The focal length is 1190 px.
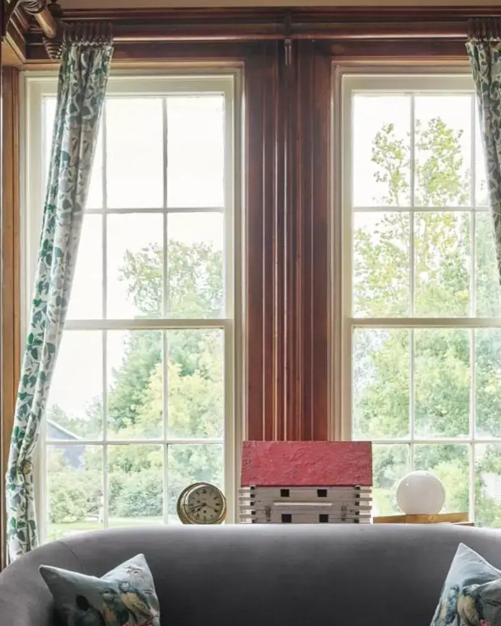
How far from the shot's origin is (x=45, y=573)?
458cm

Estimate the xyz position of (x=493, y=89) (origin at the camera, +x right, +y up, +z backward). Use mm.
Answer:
(1122, 1028, -5526)

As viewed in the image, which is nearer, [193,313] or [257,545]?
[257,545]

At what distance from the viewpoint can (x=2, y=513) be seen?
525 centimetres

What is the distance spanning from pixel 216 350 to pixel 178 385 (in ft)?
0.82

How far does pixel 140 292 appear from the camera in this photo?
585 centimetres

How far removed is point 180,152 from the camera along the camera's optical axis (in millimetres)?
5893

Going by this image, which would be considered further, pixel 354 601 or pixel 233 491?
pixel 233 491

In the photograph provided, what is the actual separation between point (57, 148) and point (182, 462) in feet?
5.24

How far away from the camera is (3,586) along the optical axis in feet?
14.5

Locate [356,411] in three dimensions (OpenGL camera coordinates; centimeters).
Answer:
(51, -48, -577)

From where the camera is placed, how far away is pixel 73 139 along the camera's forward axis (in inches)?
220

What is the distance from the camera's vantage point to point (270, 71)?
5817 mm

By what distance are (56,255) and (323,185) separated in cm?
131

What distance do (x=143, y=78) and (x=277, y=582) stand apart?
255 centimetres

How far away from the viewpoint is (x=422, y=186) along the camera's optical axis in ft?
19.1

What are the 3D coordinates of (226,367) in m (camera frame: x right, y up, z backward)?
(-0.12, -0.27, -5.82)

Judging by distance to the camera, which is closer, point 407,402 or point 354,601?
point 354,601

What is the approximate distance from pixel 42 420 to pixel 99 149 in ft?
4.45

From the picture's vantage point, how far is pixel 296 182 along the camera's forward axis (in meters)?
5.74

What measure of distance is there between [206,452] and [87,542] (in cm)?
95
